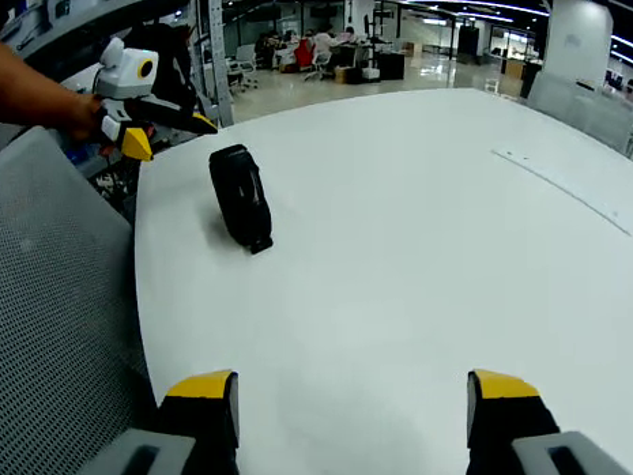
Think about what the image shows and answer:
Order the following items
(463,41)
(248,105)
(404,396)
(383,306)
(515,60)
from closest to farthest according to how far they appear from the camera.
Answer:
(404,396) < (383,306) < (248,105) < (515,60) < (463,41)

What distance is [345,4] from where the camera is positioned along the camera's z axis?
4.748 meters

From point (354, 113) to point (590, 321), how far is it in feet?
1.991

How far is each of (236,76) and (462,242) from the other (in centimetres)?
516.8

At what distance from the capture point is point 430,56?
4.804 metres

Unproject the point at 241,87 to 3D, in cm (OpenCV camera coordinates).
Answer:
(-136.1, -256.0, 439.5)

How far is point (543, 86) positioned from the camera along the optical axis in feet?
2.449

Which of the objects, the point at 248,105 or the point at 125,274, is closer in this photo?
the point at 125,274

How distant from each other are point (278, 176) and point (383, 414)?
33.0 cm

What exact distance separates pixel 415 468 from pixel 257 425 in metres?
0.103

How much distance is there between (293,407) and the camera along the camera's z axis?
0.166 metres

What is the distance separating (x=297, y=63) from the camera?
15.757 feet

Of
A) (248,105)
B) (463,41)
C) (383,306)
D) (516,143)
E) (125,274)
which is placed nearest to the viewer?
(383,306)

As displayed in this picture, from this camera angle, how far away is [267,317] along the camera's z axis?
0.224 meters

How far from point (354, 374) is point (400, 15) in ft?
22.405

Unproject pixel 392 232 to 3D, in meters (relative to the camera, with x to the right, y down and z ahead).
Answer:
(0.079, -0.006, 0.291)

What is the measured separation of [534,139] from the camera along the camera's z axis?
51.1 centimetres

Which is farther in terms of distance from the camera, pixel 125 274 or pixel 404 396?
pixel 125 274

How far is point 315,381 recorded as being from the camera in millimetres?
179

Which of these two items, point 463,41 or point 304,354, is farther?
point 463,41

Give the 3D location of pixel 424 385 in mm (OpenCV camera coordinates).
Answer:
(70, 101, 167)

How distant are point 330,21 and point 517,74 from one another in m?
4.212

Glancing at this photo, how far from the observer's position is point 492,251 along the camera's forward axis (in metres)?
0.255
